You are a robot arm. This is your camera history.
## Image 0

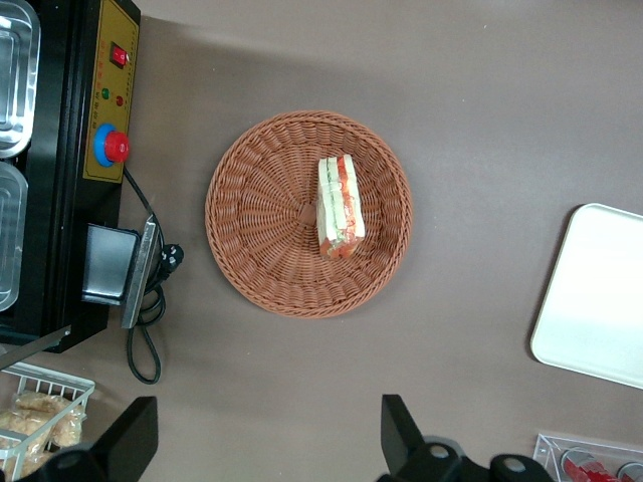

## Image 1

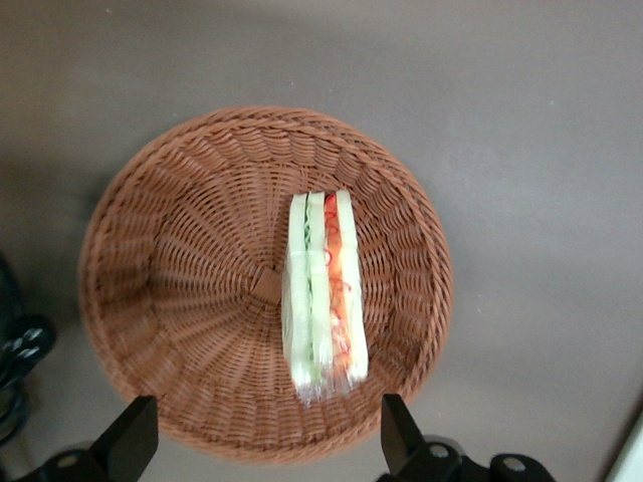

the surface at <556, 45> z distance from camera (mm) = 329
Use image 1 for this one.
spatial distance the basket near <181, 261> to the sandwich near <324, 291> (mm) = 146
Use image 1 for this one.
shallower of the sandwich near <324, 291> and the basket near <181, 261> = sandwich
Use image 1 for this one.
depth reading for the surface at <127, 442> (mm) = 117
